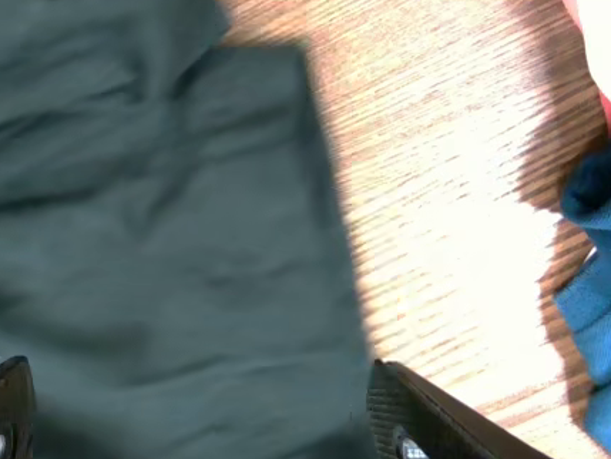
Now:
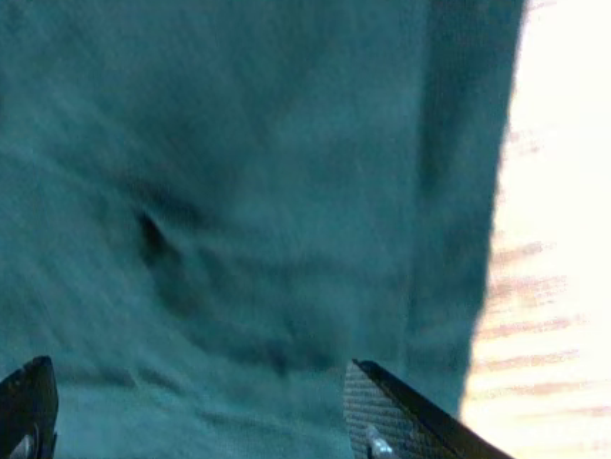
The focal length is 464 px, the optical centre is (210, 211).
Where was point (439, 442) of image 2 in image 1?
on the gripper
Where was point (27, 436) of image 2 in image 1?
on the gripper
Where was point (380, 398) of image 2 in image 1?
on the gripper
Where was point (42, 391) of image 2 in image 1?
on the gripper
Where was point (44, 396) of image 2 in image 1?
on the gripper
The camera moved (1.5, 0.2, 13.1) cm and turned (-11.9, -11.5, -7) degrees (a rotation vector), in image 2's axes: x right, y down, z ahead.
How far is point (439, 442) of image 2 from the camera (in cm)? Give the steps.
Match in image 1: it moves with the camera, so can't triangulate
Depth ≈ 6.1 cm
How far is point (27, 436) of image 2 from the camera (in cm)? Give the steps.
Match in image 1: it moves with the camera, so can't triangulate
Depth ≈ 7.8 cm
